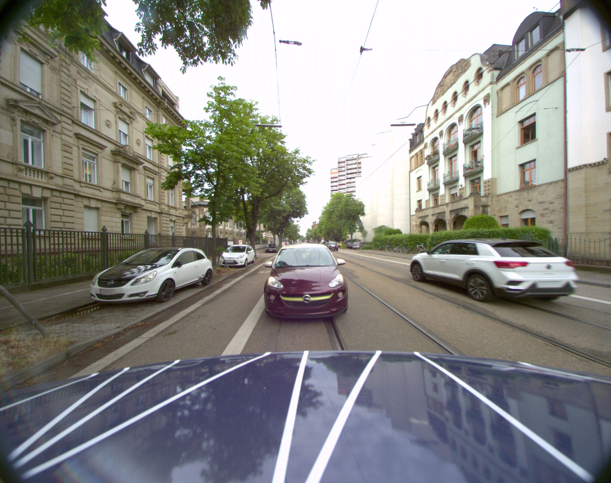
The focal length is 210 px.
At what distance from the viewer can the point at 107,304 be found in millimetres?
5140

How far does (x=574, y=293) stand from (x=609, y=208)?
52.2 ft

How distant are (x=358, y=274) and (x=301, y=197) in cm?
3563

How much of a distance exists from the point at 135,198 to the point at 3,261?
14213mm

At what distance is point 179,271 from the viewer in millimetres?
6465

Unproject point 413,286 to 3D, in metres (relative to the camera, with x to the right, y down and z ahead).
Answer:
(3.77, 1.51, 7.56)

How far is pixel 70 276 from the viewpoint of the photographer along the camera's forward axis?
846 centimetres

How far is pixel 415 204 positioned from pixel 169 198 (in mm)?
32958

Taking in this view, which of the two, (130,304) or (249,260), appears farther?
(249,260)

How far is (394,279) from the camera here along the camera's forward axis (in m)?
8.90

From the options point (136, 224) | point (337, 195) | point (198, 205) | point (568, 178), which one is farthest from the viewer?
point (337, 195)

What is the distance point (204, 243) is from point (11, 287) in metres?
12.5

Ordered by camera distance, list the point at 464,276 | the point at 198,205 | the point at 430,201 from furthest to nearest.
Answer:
the point at 198,205 → the point at 430,201 → the point at 464,276

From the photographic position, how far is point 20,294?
6422mm

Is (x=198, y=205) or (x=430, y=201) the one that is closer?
(x=430, y=201)

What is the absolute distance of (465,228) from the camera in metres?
16.2

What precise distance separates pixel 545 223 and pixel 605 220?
297cm

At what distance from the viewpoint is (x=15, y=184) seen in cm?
1073

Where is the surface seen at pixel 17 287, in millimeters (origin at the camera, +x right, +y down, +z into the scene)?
(-8739, 1328, 6484)

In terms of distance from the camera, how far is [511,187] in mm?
17790

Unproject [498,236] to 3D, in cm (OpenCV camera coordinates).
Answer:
(1228, -50, 1376)

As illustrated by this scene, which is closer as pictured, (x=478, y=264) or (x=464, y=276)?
(x=478, y=264)

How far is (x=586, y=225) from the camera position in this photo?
43.0ft
